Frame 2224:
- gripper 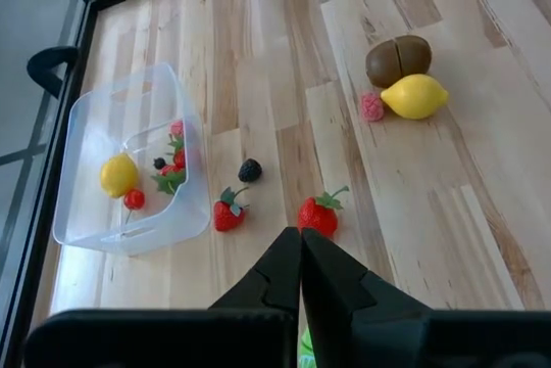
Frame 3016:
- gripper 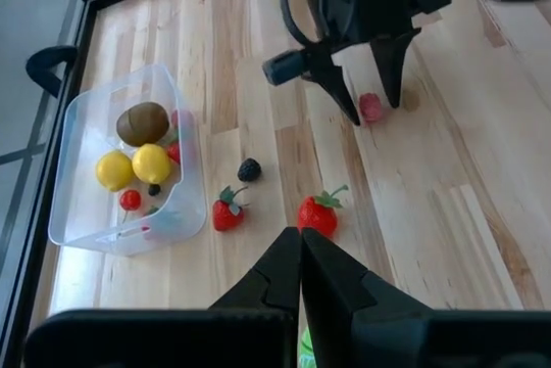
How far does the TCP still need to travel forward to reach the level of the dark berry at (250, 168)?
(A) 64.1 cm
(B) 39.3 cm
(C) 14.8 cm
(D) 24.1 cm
D
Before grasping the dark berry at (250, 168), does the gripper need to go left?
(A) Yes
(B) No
A
